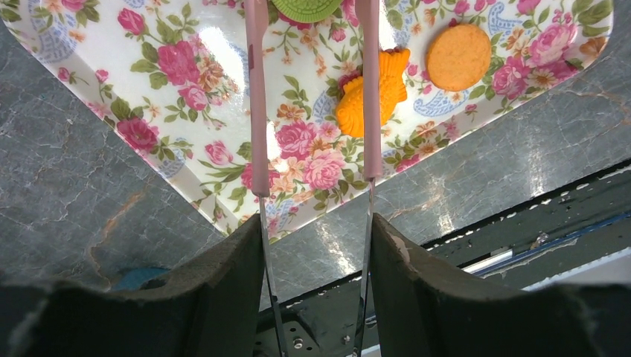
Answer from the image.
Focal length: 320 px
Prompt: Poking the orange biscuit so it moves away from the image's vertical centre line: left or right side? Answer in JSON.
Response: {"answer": "left"}

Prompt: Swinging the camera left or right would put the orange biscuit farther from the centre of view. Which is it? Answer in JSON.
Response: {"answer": "left"}

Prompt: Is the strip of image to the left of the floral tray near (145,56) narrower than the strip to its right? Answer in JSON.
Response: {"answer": "yes"}

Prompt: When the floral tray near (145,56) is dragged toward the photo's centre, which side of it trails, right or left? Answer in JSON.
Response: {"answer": "left"}

